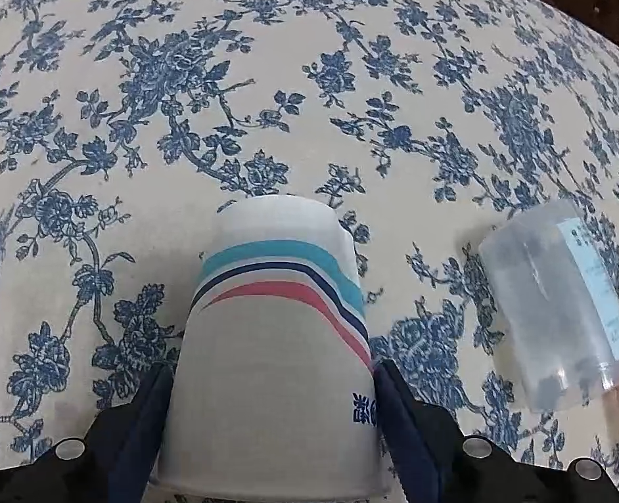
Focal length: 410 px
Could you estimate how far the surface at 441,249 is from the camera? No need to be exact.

19 cm

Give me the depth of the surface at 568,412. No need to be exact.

17 cm

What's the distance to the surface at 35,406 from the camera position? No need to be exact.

12 cm

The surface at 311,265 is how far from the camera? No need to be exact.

11 cm

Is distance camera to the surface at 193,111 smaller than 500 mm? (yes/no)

yes

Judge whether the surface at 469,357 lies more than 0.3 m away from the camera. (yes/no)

no

